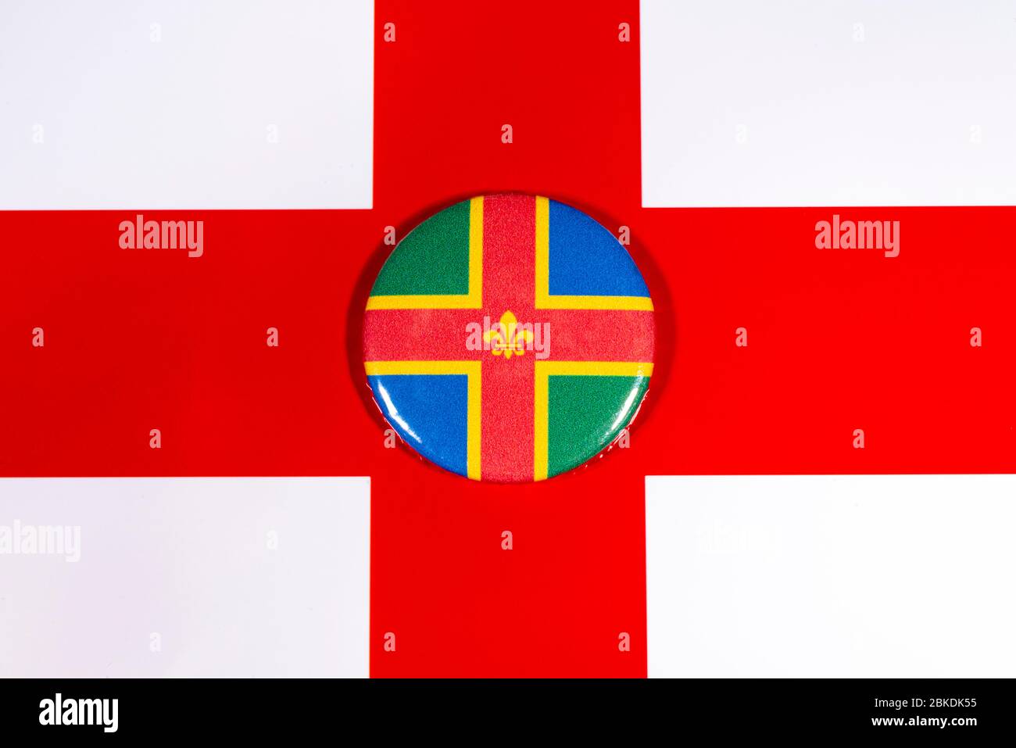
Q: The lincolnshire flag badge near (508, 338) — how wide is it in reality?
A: 2.5 cm.
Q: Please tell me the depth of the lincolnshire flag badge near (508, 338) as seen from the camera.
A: 8.6 cm.
